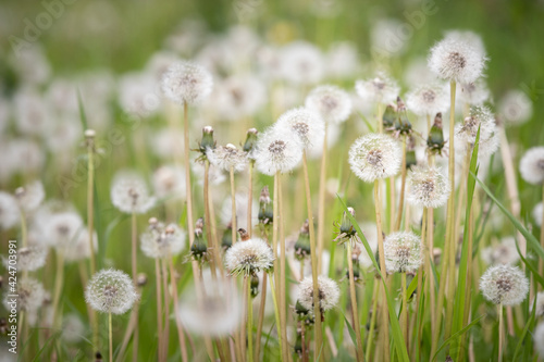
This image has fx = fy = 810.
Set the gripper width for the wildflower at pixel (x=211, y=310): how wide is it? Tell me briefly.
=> I'd put it at 1.6 inches.
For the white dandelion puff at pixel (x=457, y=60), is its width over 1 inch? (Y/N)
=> Y
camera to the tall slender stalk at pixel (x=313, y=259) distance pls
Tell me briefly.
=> 23.6 inches from the camera.
